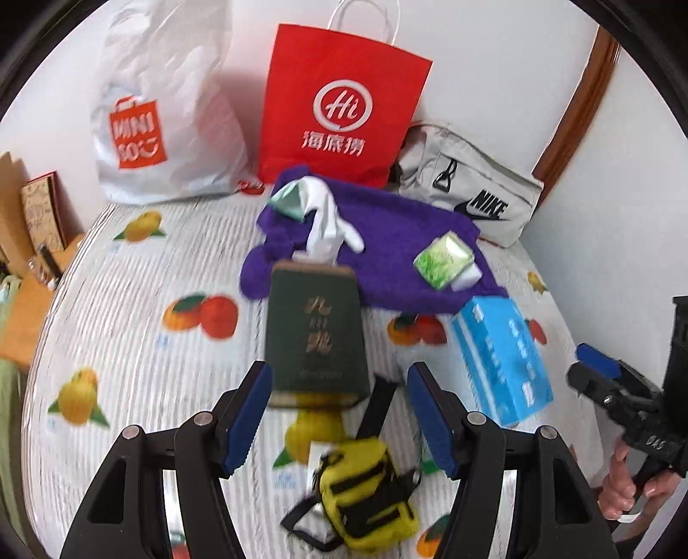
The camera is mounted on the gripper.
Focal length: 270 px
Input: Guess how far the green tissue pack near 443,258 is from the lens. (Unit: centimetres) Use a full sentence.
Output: In camera coordinates, the green tissue pack near 443,258 has a depth of 32.8 centimetres.
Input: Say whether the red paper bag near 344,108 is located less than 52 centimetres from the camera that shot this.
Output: Yes.
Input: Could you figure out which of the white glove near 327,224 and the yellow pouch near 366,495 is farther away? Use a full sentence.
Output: Of the white glove near 327,224 and the yellow pouch near 366,495, the more remote from the camera is the white glove.
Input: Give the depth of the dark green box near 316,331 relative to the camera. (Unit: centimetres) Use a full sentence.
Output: The dark green box near 316,331 lies at roughly 19.9 centimetres from the camera.
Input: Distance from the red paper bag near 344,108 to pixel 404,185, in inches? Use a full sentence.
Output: Between pixel 404,185 and the red paper bag near 344,108, the distance is 7.9 inches.
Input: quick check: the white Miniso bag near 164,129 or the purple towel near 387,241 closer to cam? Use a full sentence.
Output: Of the white Miniso bag near 164,129 and the purple towel near 387,241, the lower depth value goes to the white Miniso bag.
